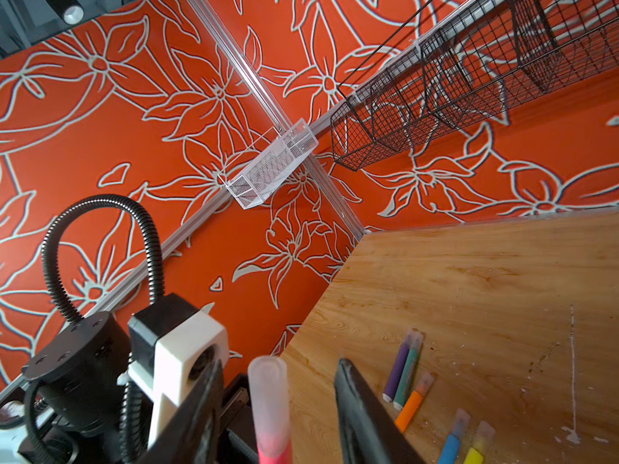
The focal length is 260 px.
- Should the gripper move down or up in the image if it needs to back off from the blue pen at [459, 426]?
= up
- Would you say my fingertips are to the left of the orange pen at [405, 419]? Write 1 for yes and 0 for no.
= 1
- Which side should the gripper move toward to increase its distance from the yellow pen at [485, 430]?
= left
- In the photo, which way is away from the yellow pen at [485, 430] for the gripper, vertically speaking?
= up
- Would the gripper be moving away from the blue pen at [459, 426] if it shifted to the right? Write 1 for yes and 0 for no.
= 0
